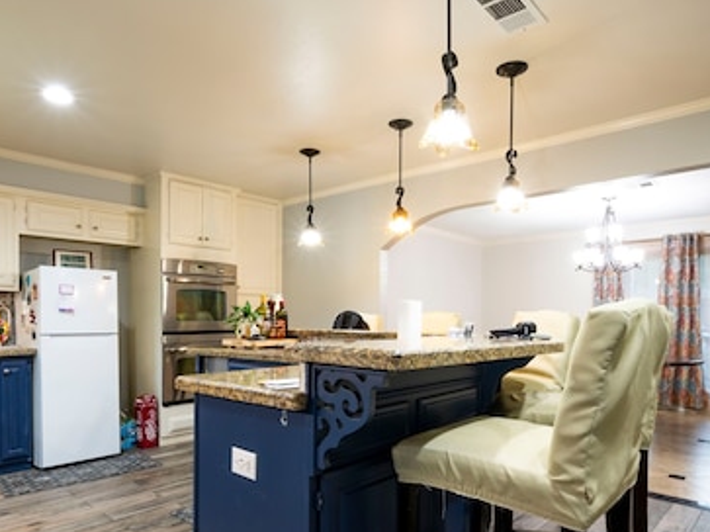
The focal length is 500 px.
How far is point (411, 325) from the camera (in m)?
1.796
